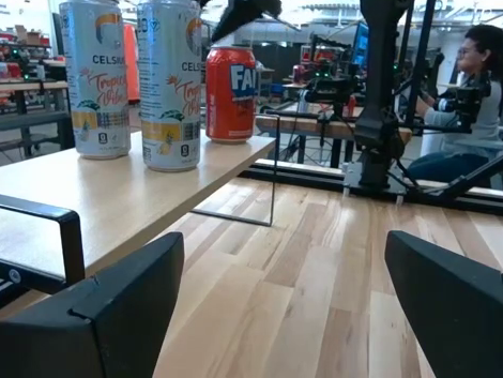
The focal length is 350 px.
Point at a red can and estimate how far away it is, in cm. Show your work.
Position in the image: (231, 73)
Edges: (231, 46), (231, 142)
Size in the image = 142 - 46 = 96 px
Actual size: about 12.2 cm
Distance from the camera = focal length * actual size / size in the image = 350 * 12.2 / 96 = 44.5 cm
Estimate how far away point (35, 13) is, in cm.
419.0
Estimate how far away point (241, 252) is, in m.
0.491
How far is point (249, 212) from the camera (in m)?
0.626
